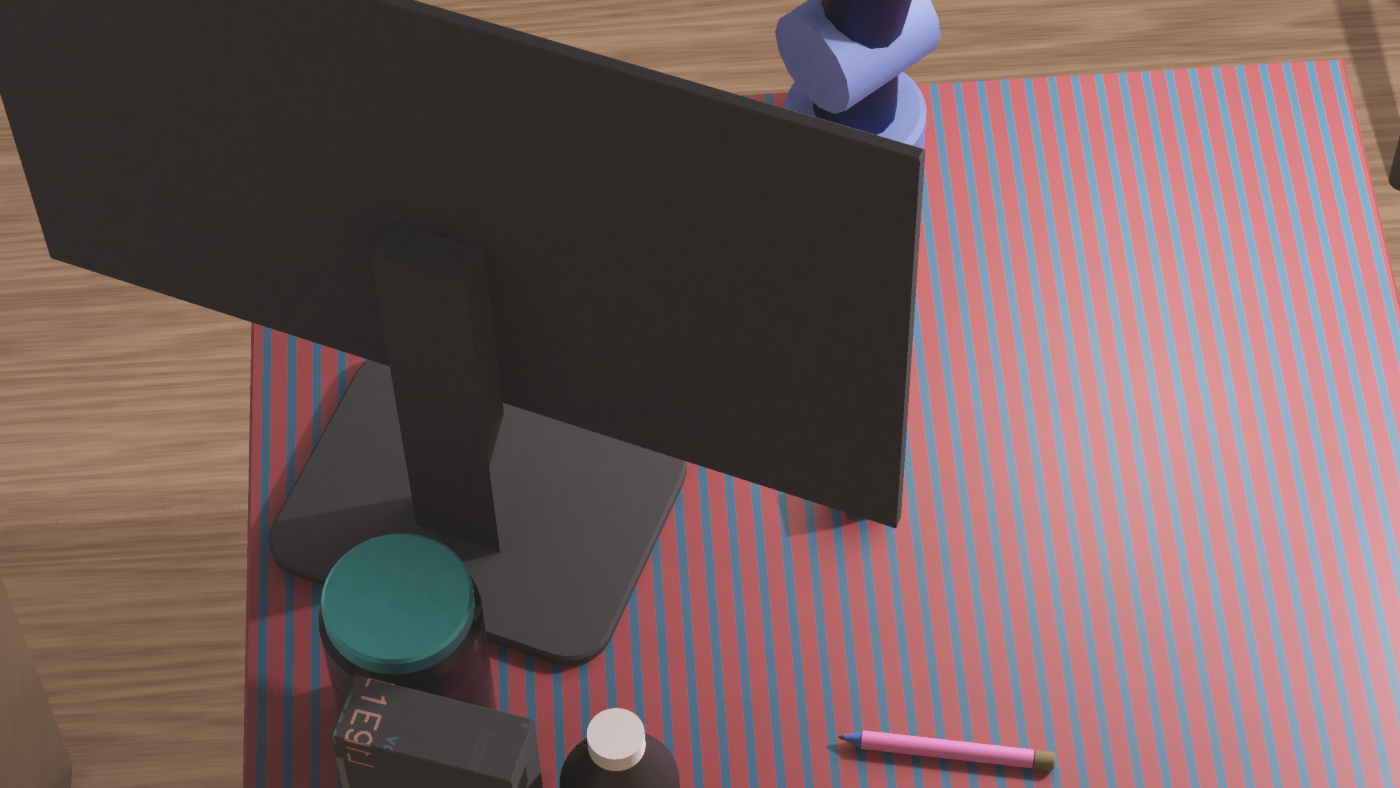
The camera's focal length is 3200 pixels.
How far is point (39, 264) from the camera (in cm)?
316.2
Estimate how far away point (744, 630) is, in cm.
189.3
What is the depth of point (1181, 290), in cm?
202.8
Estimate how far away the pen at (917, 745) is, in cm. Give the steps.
Physical size: about 12.4 cm
Endpoints: (838, 736), (1054, 761)
Size in the image = sqrt((1054 - 838)^2 + (761 - 736)^2) = 217 px
Depth = focal length * physical size / size in the image = 3200 * 12.4 / 217 = 182.9 cm
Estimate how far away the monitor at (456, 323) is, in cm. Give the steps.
Physical size: about 53.0 cm
Endpoints: (33, 200), (904, 454)
Size in the image = sqrt((904 - 33)^2 + (454 - 200)^2) = 907 px
Depth = focal length * physical size / size in the image = 3200 * 53.0 / 907 = 187.0 cm
